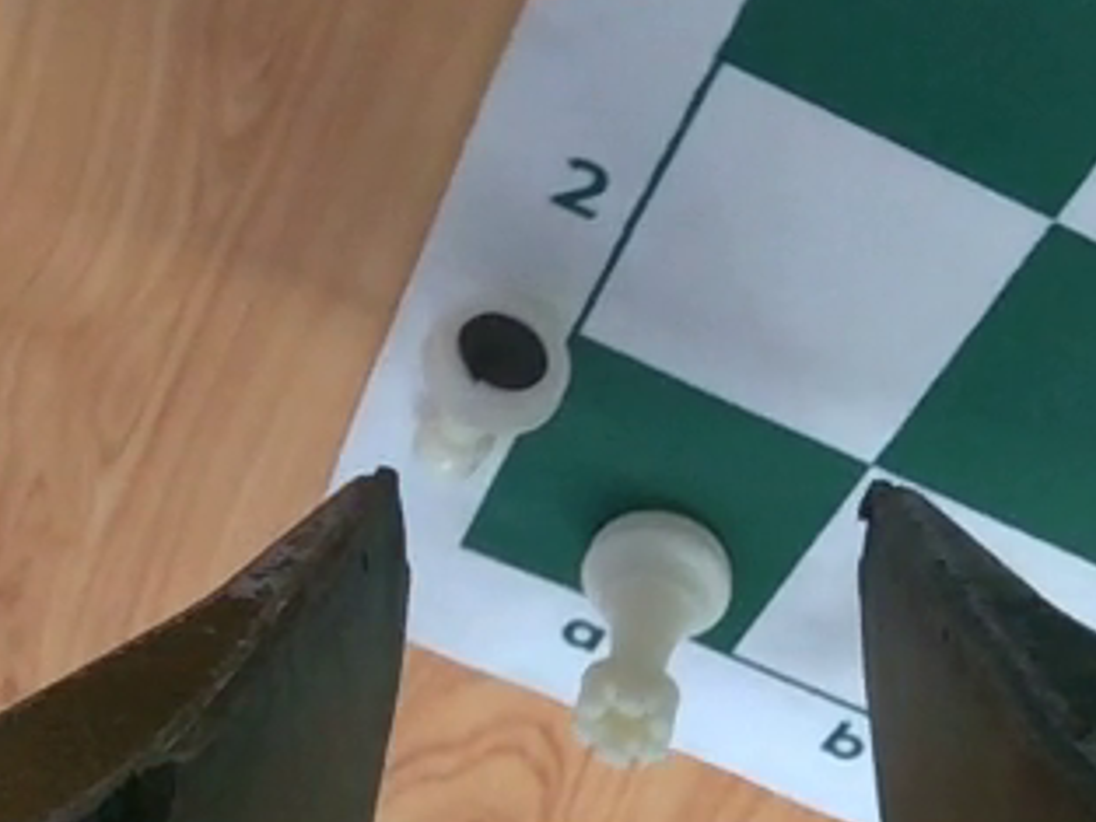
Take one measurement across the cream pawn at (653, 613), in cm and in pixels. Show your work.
Physical size ≈ 3.2 cm
Edges: (643, 763), (661, 511)
Size in pixels = √((661 − 643)² + (763 − 511)²) = 253 px
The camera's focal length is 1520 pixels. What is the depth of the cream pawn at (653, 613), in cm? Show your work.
Distance from the camera = focal length × physical size ÷ size in pixels = 1520 × 3.2 ÷ 253 = 19.2 cm
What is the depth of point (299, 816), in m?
0.098
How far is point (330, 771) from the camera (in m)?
0.109
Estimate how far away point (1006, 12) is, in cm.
13.8
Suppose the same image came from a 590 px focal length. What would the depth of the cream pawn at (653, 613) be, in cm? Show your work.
Distance from the camera = focal length × physical size ÷ size in pixels = 590 × 3.2 ÷ 253 = 7.5 cm
